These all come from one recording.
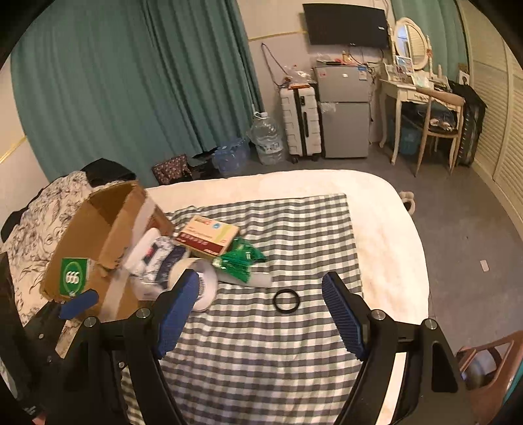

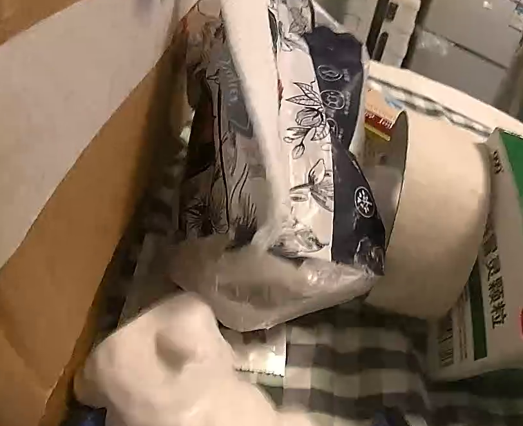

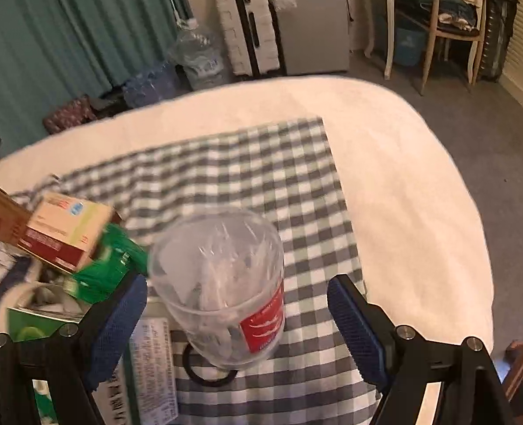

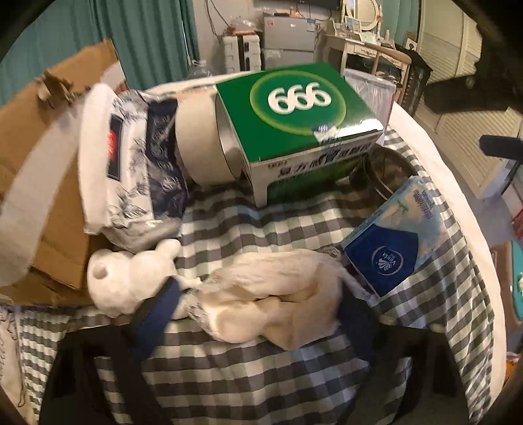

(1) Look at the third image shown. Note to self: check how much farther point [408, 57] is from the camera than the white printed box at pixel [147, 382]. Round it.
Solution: By about 116 centimetres.
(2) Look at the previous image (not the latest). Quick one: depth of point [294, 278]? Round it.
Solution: It's about 18 centimetres away.
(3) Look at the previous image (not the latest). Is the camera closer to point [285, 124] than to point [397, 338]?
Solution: nope
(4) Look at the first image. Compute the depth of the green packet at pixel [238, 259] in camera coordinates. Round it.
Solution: I'd estimate 29 centimetres.
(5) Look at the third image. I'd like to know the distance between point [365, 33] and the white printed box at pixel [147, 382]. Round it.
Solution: It comes to 197 centimetres.
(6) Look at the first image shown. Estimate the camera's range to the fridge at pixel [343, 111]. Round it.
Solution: Maybe 125 centimetres.
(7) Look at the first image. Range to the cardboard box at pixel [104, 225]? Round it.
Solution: About 41 centimetres.
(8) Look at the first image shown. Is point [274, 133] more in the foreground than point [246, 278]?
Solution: nope
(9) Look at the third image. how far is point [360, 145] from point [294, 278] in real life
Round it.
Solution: Looks like 14 centimetres.
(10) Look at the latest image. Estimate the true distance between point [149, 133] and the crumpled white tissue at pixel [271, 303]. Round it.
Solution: Somewhere around 14 centimetres.
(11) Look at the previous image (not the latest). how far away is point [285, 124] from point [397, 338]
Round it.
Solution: Estimated: 22 centimetres.
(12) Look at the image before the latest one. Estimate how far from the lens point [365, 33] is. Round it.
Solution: Somewhere near 141 centimetres.
